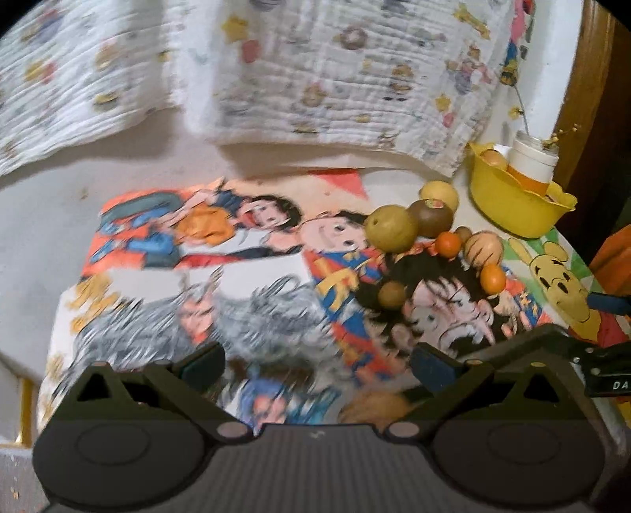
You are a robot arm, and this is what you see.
Query: Compare the depth of point [298, 125] and point [532, 98]. Which is farther?
Result: Point [532, 98]
Query: Range to point [249, 309]?
Result: 0.245 metres
Query: Can you estimate how far point [282, 135] is from point [529, 87]?
Result: 0.515 metres
Query: Can you measure point [278, 398] to point [133, 133]?
Result: 0.340 metres
